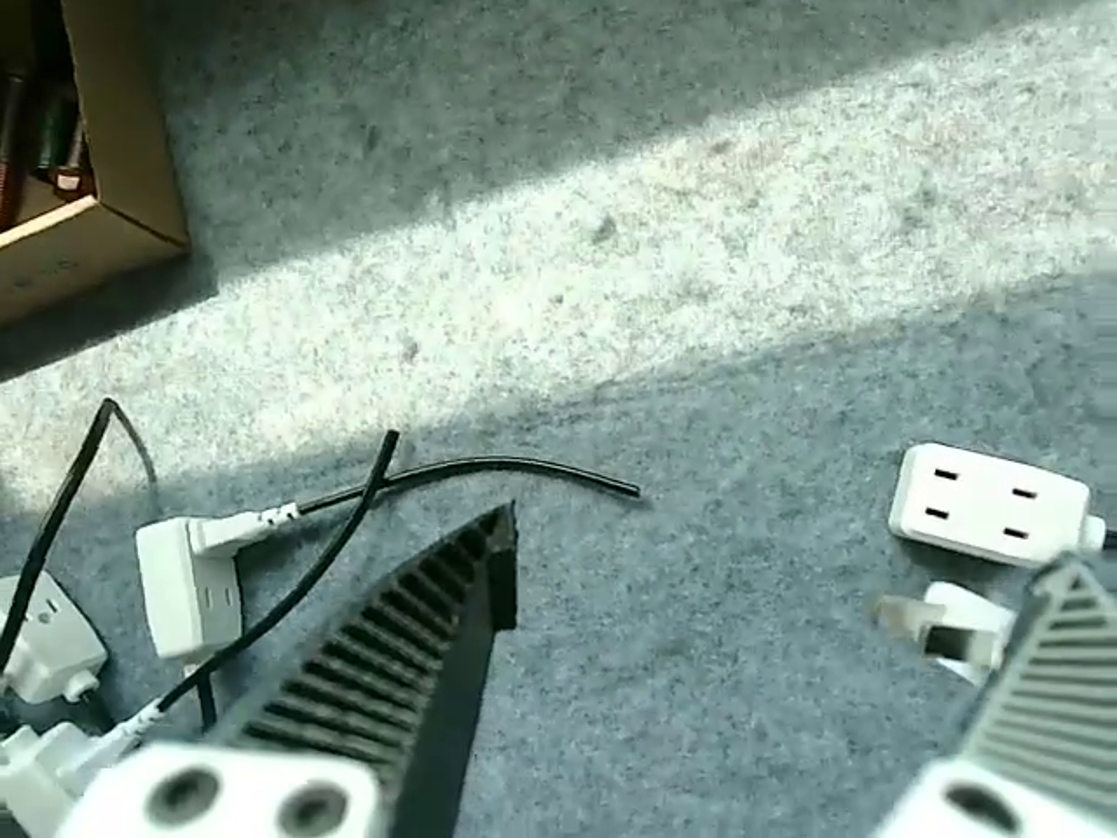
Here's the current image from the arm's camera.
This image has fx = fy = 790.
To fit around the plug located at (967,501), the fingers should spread 2.9 centimeters.
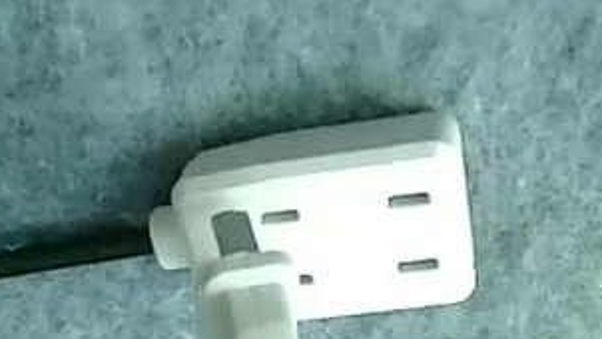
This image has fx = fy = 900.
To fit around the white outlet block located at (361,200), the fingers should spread 3.3 centimeters.
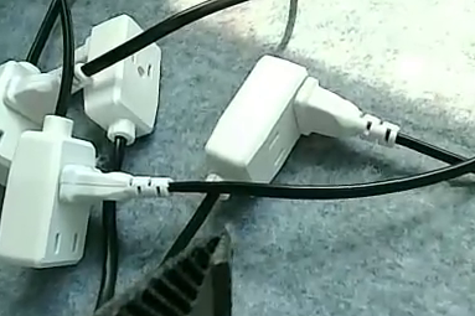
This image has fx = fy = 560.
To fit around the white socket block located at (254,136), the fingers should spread 3.0 centimeters.
